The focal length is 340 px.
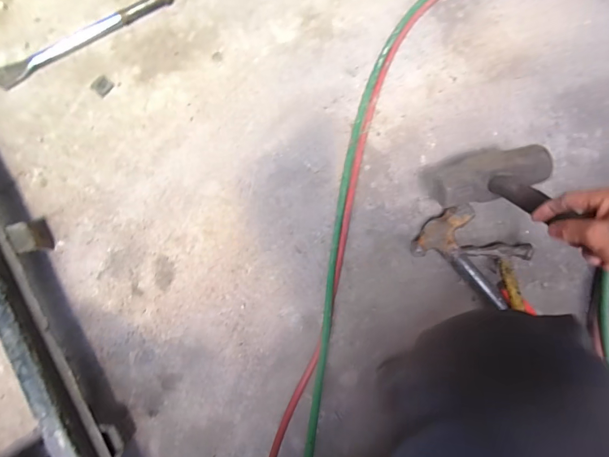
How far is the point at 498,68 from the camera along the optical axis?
637 millimetres

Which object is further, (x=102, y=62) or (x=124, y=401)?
(x=102, y=62)

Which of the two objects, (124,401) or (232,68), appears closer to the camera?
(124,401)

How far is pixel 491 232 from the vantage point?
1.966 ft

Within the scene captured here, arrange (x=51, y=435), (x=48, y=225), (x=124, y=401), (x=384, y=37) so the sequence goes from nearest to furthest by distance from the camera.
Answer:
1. (x=51, y=435)
2. (x=124, y=401)
3. (x=48, y=225)
4. (x=384, y=37)

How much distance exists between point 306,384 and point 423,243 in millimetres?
297

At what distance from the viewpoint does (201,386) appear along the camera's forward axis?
54.1 centimetres

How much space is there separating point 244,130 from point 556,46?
0.61 m

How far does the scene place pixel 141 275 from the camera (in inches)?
22.66

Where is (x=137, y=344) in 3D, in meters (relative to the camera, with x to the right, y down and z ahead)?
(-0.275, 0.191, 0.554)

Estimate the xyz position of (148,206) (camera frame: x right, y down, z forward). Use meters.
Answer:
(-0.277, -0.039, 0.599)

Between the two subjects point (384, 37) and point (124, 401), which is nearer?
point (124, 401)

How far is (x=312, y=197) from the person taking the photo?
604 millimetres

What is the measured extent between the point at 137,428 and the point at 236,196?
1.317 ft

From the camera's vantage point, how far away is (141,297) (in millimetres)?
565

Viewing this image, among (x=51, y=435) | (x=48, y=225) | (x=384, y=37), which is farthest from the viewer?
(x=384, y=37)

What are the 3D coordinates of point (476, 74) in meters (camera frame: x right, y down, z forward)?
(0.325, -0.290, 0.636)

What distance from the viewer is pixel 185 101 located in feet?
2.09

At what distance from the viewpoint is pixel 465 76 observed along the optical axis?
637 millimetres

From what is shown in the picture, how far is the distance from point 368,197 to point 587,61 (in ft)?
1.62

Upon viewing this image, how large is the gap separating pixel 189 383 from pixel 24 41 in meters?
0.74

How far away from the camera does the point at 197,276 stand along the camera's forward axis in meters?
0.58

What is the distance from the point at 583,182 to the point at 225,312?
67.3cm
